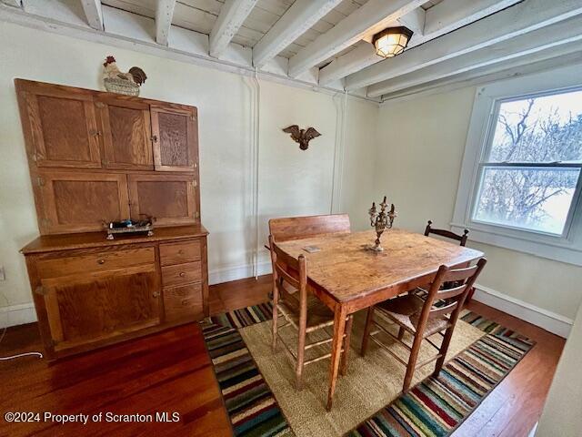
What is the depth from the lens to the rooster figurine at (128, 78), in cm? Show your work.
Edge pixels: (102, 64), (145, 82)
Physical span across the line of sight ≈ 34.9 cm
Span in the image = sqrt((145 - 102)^2 + (82 - 64)^2) = 47 px
Focal length ≈ 230 px
Depth = focal length * physical span / span in the image = 230 * 34.9 / 47 = 170.8 cm
